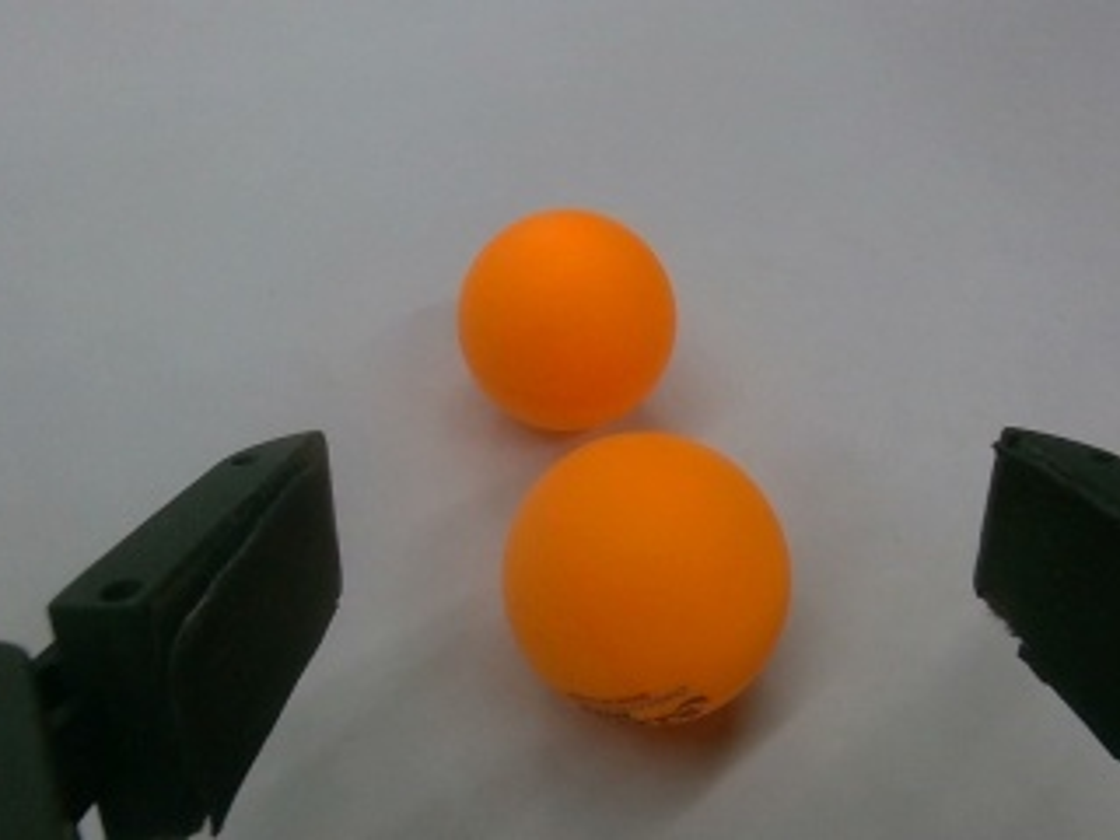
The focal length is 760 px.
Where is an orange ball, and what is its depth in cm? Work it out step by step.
Position in the image: (568, 295)
Edge pixels: (567, 211), (567, 428)
Size in pixels = 428 - 211 = 217 px
Real size: about 3.8 cm
Depth = focal length * real size / size in pixels = 760 * 3.8 / 217 = 13.3 cm
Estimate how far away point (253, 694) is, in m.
0.074
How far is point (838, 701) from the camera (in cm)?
11.9
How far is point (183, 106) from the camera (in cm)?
21.6
